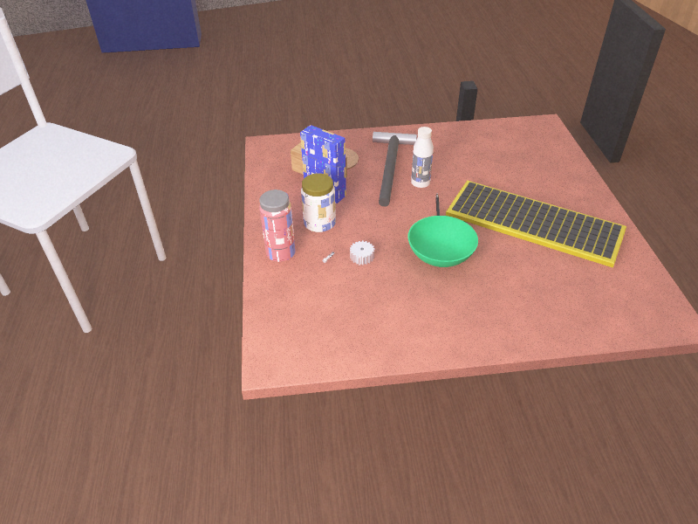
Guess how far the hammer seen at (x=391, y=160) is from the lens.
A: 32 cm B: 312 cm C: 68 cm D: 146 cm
D
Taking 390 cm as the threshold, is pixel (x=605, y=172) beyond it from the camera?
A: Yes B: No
B
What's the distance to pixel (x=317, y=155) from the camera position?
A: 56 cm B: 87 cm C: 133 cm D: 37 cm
C
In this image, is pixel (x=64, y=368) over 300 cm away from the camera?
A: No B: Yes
A
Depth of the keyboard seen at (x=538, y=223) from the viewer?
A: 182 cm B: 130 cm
B
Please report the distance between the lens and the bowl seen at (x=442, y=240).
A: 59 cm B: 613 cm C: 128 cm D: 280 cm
C
